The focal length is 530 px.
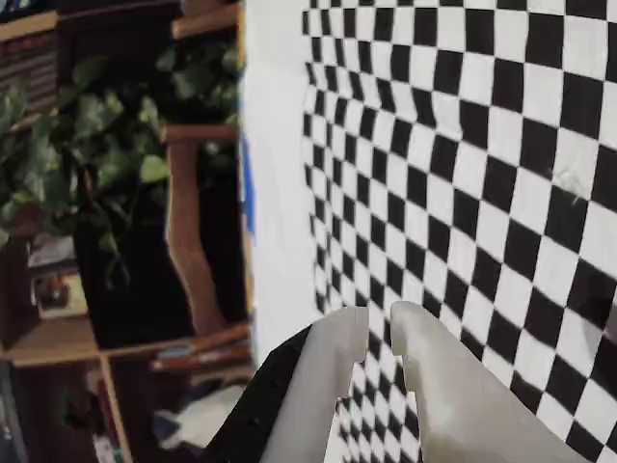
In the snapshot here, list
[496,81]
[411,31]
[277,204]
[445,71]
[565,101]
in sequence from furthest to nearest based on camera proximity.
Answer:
1. [277,204]
2. [411,31]
3. [445,71]
4. [496,81]
5. [565,101]

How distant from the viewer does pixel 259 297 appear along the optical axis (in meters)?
0.649

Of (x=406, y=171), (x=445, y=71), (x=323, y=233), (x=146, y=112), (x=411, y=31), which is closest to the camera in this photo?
(x=445, y=71)

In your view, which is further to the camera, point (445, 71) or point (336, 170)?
point (336, 170)

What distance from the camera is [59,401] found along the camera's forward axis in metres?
1.312

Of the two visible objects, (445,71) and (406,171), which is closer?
(445,71)

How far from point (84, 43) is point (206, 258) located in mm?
527

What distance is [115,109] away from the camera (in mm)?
861

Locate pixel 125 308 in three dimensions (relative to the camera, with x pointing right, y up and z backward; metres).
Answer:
(-0.529, -0.193, -1.154)

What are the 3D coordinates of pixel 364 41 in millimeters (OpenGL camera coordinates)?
(10, 106, -286)

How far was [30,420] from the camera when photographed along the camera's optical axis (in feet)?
4.225

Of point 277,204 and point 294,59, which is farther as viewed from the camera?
point 277,204

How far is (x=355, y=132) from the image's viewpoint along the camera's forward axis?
1.060 ft

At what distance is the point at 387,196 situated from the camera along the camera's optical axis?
0.968ft

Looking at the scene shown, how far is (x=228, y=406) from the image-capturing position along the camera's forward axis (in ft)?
4.494

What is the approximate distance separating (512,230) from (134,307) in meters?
1.137

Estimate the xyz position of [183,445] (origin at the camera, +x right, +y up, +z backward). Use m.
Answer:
(-0.476, -0.634, -1.356)

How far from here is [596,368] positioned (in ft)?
0.527

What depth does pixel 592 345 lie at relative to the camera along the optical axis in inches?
6.38

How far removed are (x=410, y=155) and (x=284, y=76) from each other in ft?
0.722

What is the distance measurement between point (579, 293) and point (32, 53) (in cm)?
120.3

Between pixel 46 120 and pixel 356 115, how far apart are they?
0.777 meters

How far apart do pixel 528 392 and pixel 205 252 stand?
2.451 ft
